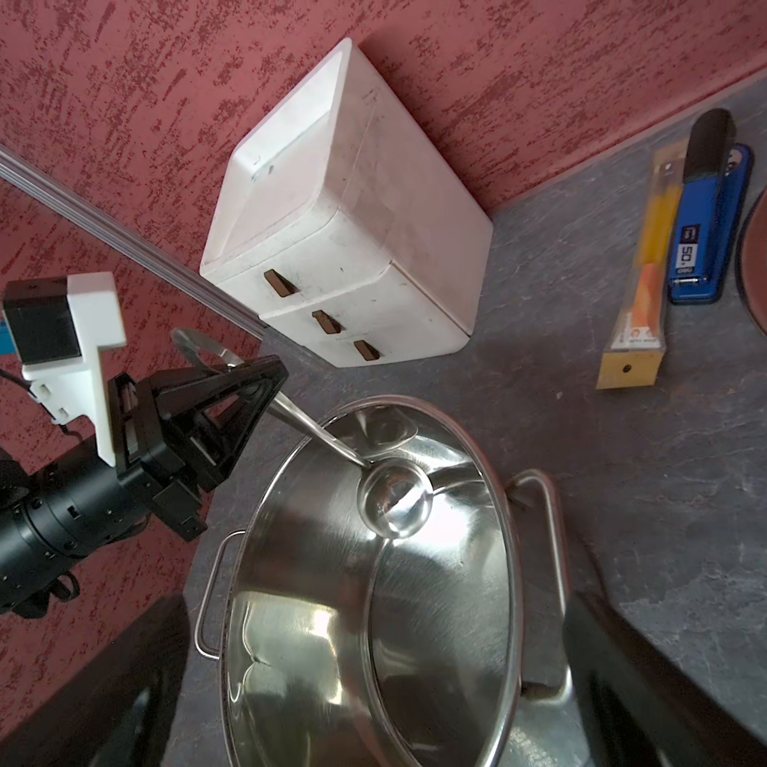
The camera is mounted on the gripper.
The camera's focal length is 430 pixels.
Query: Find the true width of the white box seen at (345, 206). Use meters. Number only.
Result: 0.384
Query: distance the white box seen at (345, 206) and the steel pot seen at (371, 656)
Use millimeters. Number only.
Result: 411
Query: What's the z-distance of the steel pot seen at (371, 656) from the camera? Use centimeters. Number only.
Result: 43.0
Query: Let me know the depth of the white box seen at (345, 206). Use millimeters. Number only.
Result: 401
